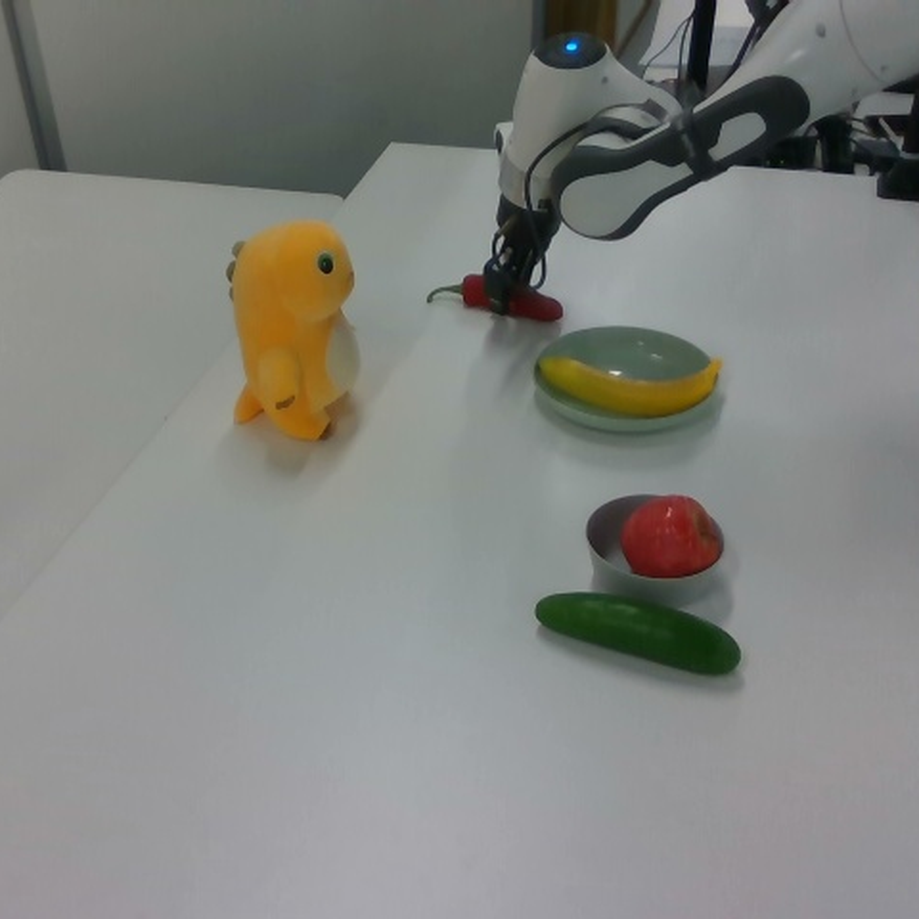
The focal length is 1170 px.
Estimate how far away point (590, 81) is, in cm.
116.4
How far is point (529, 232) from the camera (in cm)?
133.0
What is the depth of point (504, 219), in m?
1.34
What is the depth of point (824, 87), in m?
1.01
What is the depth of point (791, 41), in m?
1.01
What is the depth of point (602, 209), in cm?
113.8
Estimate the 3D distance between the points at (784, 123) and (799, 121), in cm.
1.4
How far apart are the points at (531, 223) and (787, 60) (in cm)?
36.0
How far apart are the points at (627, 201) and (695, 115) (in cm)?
10.3
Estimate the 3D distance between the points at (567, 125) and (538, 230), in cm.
15.3
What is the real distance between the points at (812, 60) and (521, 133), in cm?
31.4
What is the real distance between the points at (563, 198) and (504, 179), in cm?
15.5
